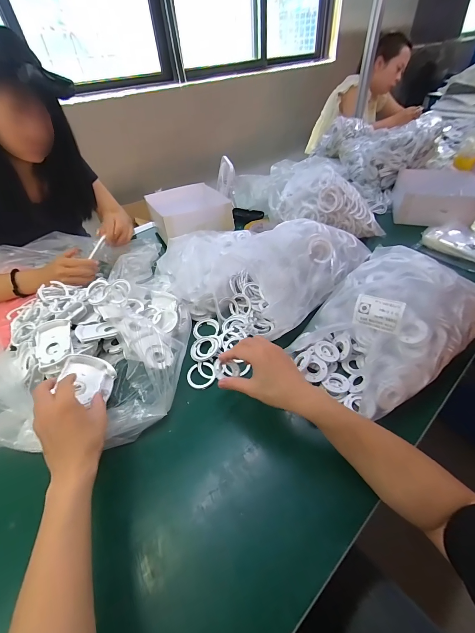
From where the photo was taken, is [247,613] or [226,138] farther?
[226,138]

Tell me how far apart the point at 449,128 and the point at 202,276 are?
1642 millimetres

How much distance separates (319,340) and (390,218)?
0.612 meters

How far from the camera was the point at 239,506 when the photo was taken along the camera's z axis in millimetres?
358

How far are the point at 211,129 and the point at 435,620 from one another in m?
2.332

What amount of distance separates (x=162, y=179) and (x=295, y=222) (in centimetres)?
181.6

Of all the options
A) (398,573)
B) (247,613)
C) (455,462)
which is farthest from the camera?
(455,462)

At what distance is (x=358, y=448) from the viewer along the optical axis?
348mm

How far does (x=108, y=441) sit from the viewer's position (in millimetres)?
418

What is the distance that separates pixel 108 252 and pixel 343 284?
1.947 feet

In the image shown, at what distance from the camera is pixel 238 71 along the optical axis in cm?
174.2

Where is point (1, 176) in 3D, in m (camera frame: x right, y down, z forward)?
(-0.616, -0.367, 0.733)

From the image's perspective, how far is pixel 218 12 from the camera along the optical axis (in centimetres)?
167.3

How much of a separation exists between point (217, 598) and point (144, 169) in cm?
228.2

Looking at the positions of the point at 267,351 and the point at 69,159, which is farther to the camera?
the point at 69,159

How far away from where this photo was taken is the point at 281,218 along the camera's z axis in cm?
78.3

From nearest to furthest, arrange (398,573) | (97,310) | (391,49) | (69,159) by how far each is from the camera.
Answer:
1. (398,573)
2. (97,310)
3. (69,159)
4. (391,49)

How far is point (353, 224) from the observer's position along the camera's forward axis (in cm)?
75.3

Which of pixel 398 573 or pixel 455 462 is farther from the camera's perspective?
pixel 455 462

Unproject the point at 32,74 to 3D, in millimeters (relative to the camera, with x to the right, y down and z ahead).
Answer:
(-403, -476, 553)

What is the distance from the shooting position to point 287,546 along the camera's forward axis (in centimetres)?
32.7

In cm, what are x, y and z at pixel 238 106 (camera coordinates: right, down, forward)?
(0.4, -138.2, 184.9)

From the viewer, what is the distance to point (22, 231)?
812 mm
